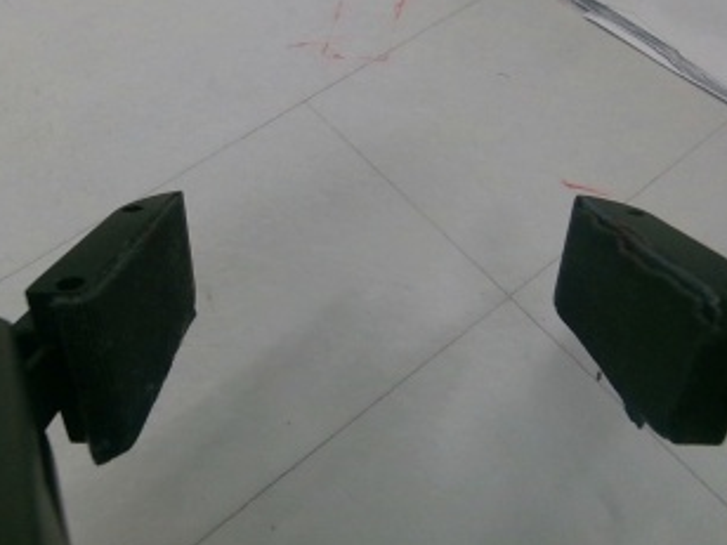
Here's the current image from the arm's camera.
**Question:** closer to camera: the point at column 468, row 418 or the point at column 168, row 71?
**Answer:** the point at column 468, row 418

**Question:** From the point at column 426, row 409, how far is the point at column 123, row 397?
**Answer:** roughly 0.067 meters

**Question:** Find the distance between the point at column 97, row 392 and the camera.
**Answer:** roughly 0.072 meters

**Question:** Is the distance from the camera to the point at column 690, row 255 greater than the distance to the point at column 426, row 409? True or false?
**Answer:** false

